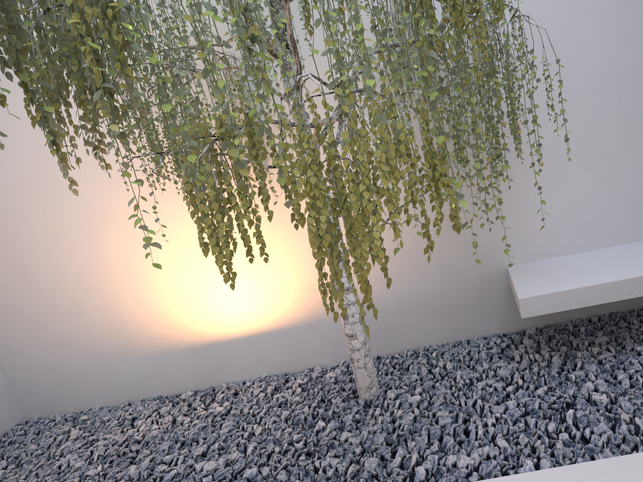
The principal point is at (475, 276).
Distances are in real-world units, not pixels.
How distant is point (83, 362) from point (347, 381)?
1731mm

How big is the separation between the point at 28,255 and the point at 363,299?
2.72m

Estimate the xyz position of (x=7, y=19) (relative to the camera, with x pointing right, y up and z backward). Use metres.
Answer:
(-1.32, 0.73, -1.49)

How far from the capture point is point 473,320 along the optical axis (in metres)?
3.26

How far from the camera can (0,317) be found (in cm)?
321

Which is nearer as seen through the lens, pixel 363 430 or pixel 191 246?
pixel 363 430

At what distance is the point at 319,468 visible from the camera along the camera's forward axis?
219cm

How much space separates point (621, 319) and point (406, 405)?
1.36 m

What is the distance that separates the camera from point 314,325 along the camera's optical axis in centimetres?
325

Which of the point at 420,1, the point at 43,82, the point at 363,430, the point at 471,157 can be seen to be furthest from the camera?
the point at 471,157

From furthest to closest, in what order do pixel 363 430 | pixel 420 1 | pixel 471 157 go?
pixel 471 157, pixel 363 430, pixel 420 1

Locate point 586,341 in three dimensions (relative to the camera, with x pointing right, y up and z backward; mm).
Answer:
(637, -354, -2870)

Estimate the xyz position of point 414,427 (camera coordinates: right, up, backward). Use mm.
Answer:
(-239, -676, -2371)

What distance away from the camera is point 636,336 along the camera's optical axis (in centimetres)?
284

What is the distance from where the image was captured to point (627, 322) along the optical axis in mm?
3093

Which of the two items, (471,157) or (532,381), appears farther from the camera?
(471,157)

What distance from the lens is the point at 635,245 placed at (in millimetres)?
3082

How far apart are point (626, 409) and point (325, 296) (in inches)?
51.0

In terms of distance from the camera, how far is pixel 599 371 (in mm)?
2539

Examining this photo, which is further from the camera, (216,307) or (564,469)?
(216,307)

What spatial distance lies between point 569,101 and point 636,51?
1.45ft

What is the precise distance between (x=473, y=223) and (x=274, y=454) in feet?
5.25

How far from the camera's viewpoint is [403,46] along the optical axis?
6.73 ft
